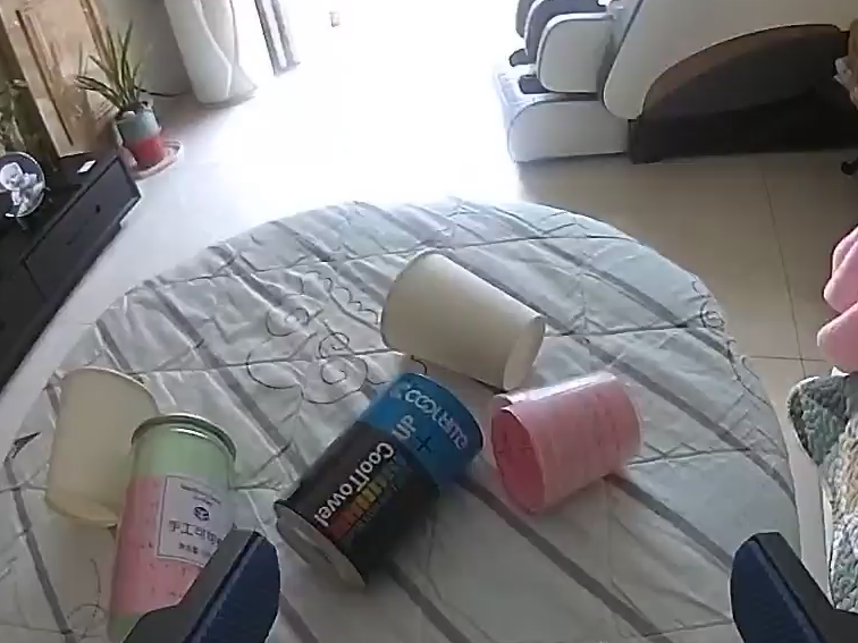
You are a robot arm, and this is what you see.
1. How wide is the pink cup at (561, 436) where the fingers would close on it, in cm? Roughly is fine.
I'd estimate 6 centimeters.
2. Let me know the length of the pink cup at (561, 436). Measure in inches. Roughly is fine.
My estimate is 3 inches.
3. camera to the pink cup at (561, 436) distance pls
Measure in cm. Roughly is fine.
36 centimeters, roughly.
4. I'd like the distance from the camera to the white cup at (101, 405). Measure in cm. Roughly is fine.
Depth: 40 centimeters.
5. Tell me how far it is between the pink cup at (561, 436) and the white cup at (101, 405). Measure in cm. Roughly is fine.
About 29 centimeters apart.
